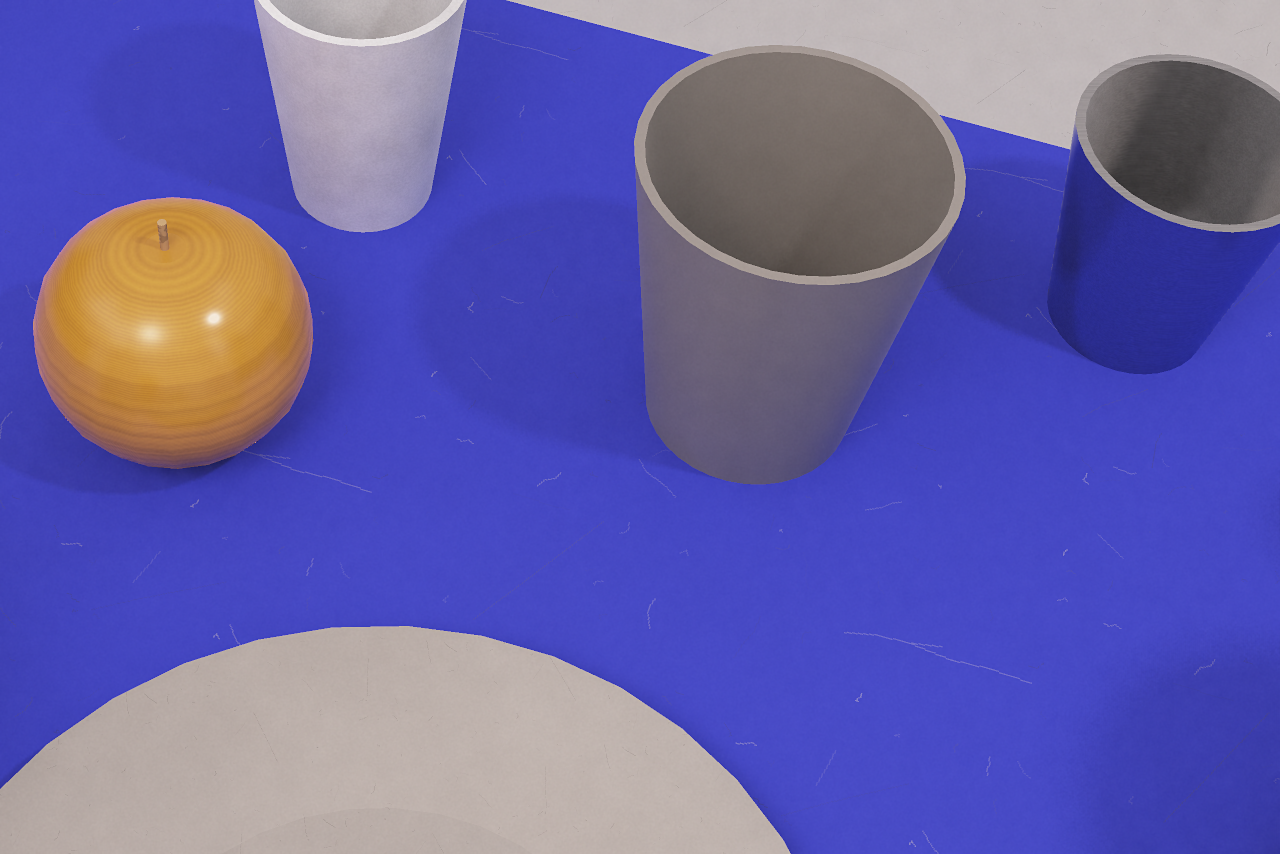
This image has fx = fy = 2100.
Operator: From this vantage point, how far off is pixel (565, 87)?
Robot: The distance from the camera to pixel (565, 87) is 73.9 cm.
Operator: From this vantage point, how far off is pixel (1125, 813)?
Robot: The distance from the camera to pixel (1125, 813) is 58.3 cm.
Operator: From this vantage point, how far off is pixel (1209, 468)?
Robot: The distance from the camera to pixel (1209, 468) is 66.1 cm.
